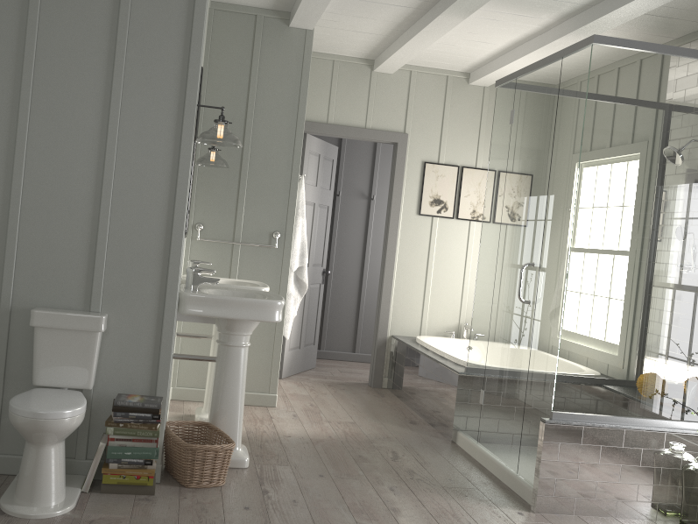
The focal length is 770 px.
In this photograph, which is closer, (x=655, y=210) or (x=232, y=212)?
(x=655, y=210)

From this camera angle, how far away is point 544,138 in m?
4.29

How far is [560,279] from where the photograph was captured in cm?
396

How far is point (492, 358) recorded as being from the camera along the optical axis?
470 centimetres

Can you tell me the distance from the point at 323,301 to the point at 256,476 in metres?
4.07

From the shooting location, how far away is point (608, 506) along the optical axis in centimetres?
395

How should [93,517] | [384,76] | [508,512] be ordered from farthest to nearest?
[384,76] > [508,512] > [93,517]

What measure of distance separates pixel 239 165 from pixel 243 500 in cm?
257

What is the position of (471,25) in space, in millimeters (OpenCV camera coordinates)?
(838, -1616, 5339)

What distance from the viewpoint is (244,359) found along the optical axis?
13.3ft

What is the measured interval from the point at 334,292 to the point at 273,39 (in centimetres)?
319

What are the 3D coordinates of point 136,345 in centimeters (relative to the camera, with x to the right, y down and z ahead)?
(-100, 39, 358)

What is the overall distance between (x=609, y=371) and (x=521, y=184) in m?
1.18

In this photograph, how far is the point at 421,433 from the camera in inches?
207

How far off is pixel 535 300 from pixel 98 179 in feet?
7.66

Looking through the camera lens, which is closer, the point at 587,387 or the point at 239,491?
the point at 239,491

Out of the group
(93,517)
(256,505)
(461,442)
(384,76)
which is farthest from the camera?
(384,76)

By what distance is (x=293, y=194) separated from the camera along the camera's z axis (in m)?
5.46

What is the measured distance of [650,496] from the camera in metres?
4.00

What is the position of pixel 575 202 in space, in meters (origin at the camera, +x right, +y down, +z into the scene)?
(1.11, -0.29, 3.89)

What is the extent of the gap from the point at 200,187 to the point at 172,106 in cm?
180

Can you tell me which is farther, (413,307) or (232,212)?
(413,307)

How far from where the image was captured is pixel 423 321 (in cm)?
676
